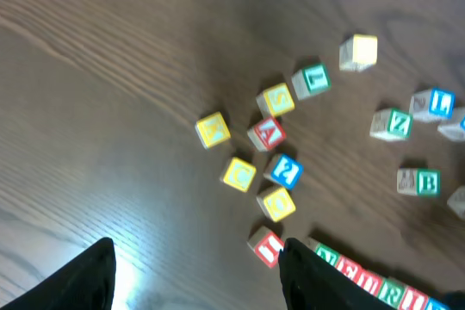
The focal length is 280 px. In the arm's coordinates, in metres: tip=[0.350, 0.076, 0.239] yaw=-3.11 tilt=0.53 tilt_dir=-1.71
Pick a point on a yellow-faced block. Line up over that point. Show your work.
Yellow-faced block: at (275, 102)
Where the gripper would land: (175, 195)
Offset right in the picture ≈ 0.113 m
Offset up in the picture ≈ 0.111 m
Picture right, in the arm's axes = (cos(yaw), sin(yaw)) = (cos(-3.11), sin(-3.11)) = (-1.000, -0.032)
Picture up, in the arm's axes = (-sin(yaw), cos(yaw)) = (0.032, -1.000)
Move = offset right × picture right + offset up × picture up = 0.113 × (-1.000, -0.032) + 0.111 × (0.032, -1.000) = (-0.109, -0.115) m
Goal = tip + move = (0.350, 0.076) + (-0.109, -0.115) = (0.241, -0.039) m
Length of the move = √((-0.109)² + (-0.115)²) = 0.158 m
Lined up before moving (within 0.02 m)? 0.158 ≥ 0.02, so no
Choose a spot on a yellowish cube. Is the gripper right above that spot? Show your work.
Yellowish cube: at (238, 175)
Where the gripper would land: (175, 195)
Offset right in the picture ≈ 0.071 m
Offset up in the picture ≈ 0.026 m
Picture right, in the arm's axes = (cos(yaw), sin(yaw)) = (cos(-3.11), sin(-3.11)) = (-1.000, -0.032)
Picture up, in the arm's axes = (-sin(yaw), cos(yaw)) = (0.032, -1.000)
Move = offset right × picture right + offset up × picture up = 0.071 × (-1.000, -0.032) + 0.026 × (0.032, -1.000) = (-0.070, -0.028) m
Goal = tip + move = (0.350, 0.076) + (-0.070, -0.028) = (0.280, 0.048) m
Length of the move = √((-0.070)² + (-0.028)²) = 0.075 m
Lined up (within 0.02 m)? 0.075 ≥ 0.02, so no
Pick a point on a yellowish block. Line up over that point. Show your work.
Yellowish block: at (275, 201)
Where the gripper would land: (175, 195)
Offset right in the picture ≈ 0.113 m
Offset up in the picture ≈ -0.004 m
Picture right, in the arm's axes = (cos(yaw), sin(yaw)) = (cos(-3.11), sin(-3.11)) = (-1.000, -0.032)
Picture up, in the arm's axes = (-sin(yaw), cos(yaw)) = (0.032, -1.000)
Move = offset right × picture right + offset up × picture up = 0.113 × (-1.000, -0.032) + (-0.004) × (0.032, -1.000) = (-0.113, 0.000) m
Goal = tip + move = (0.350, 0.076) + (-0.113, 0.000) = (0.237, 0.076) m
Length of the move = √((-0.113)² + 0.000²) = 0.113 m
Lined up before moving (within 0.02 m)? 0.113 ≥ 0.02, so no
